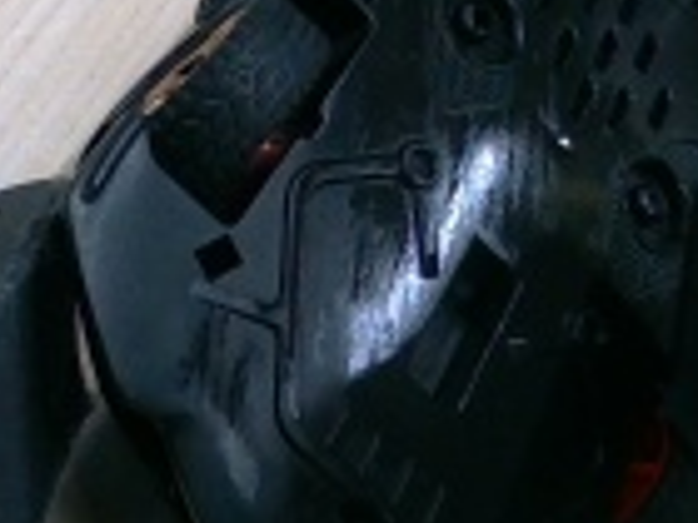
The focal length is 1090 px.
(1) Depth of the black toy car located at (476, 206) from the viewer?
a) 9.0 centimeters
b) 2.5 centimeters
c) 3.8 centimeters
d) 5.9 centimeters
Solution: a
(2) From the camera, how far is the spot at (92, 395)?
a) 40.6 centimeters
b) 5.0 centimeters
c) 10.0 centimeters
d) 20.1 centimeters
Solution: c
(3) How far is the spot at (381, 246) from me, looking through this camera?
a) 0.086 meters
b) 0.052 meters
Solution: a
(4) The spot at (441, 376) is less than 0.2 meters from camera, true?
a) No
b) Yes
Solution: b
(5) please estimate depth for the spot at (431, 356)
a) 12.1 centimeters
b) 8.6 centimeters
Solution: b
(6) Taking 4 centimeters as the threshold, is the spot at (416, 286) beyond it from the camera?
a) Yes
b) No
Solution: a
